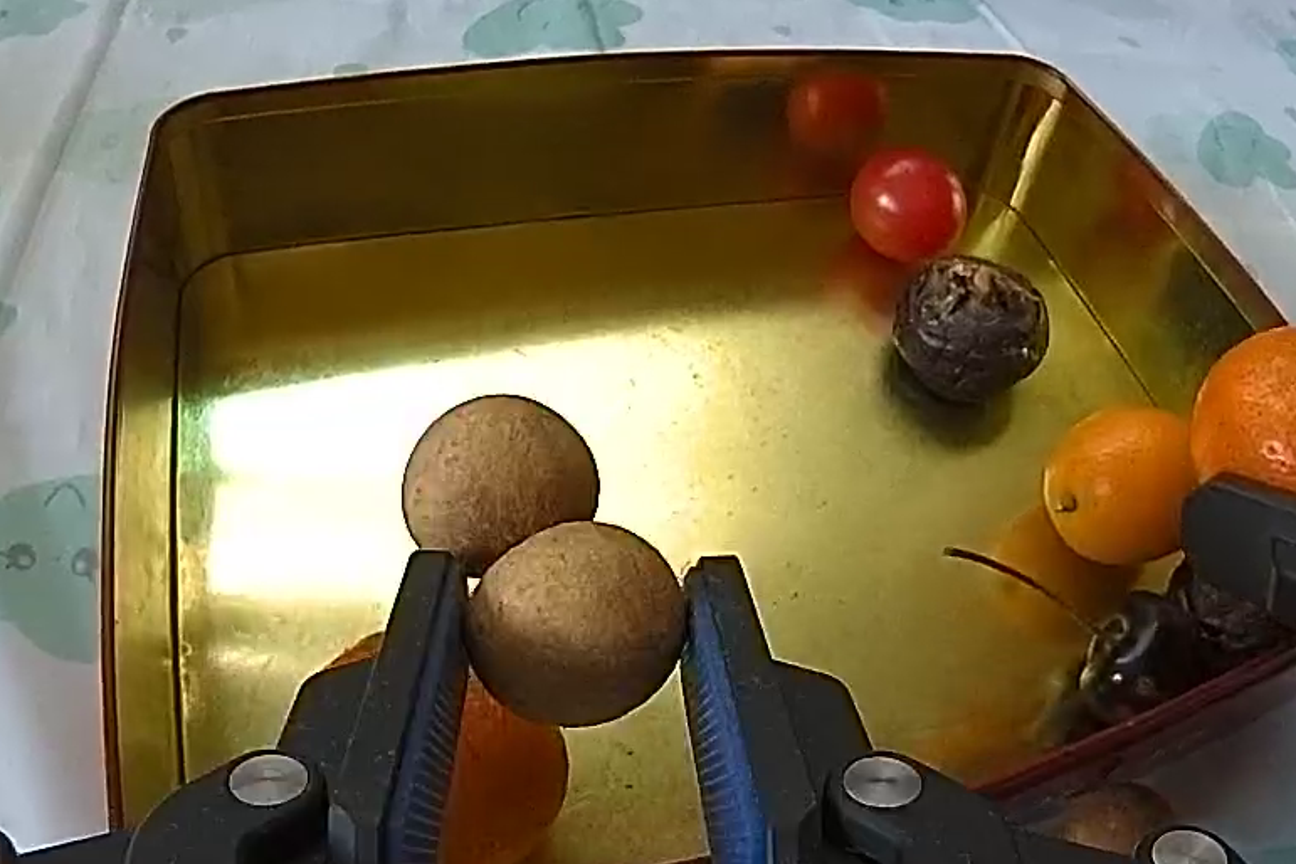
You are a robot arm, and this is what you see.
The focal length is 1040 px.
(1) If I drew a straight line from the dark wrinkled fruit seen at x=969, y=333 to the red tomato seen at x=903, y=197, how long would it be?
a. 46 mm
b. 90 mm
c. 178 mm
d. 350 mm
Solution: a.
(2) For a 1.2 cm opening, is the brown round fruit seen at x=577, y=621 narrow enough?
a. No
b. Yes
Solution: a.
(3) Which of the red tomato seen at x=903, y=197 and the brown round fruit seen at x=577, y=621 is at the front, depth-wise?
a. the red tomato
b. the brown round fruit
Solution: b.
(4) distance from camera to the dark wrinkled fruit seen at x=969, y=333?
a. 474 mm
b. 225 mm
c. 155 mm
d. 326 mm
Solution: b.
